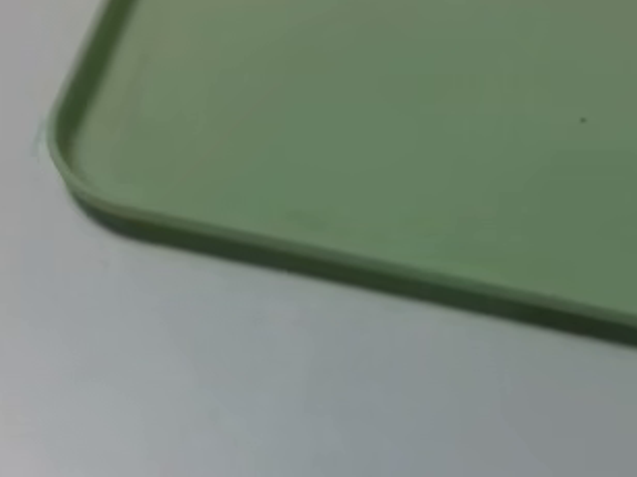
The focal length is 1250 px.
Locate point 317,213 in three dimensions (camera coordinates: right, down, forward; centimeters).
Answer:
(0.0, -0.8, 42.0)

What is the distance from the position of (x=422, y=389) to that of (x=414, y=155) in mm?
89

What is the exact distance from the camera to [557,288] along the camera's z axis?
1.320 feet

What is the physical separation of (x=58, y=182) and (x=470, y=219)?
0.454 ft

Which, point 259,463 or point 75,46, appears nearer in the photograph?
point 259,463

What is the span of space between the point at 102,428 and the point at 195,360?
0.114 ft

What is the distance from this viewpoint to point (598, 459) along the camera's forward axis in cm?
37.2

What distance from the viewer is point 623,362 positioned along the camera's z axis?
38.9 centimetres

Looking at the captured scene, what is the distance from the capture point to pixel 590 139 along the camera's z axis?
0.436 meters

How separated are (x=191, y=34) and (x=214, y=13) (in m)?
0.013

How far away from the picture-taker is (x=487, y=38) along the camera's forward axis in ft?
1.516

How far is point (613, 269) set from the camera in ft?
1.333

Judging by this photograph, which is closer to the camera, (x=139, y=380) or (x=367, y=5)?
(x=139, y=380)

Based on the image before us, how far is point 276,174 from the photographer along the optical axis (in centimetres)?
43.0

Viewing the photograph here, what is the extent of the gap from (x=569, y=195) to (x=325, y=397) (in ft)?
0.366

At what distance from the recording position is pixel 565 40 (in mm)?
461

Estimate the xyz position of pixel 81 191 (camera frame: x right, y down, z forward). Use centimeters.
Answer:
(-7.6, -1.5, 41.7)

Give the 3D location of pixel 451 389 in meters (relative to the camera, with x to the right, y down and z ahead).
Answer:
(0.041, 0.047, 0.386)

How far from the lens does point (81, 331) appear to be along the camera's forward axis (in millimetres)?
399
